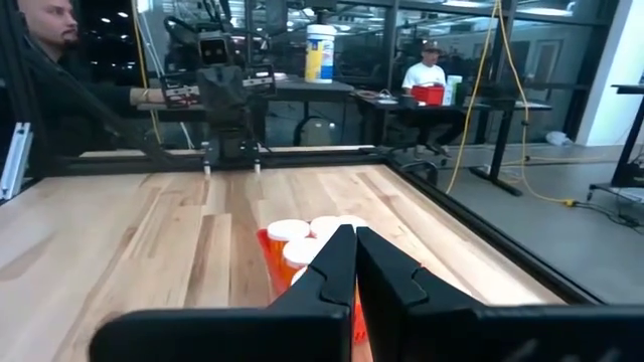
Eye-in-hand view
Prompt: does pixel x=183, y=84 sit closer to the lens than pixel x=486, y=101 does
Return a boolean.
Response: True

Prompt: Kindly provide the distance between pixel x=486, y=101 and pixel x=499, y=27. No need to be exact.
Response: About 1.2 meters.

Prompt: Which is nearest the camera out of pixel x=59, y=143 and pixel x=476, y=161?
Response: Pixel x=59, y=143.

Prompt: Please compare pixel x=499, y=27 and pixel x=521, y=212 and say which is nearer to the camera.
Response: Pixel x=521, y=212.

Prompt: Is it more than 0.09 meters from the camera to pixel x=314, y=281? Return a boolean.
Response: False

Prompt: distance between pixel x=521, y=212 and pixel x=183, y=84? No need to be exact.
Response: About 2.8 meters.

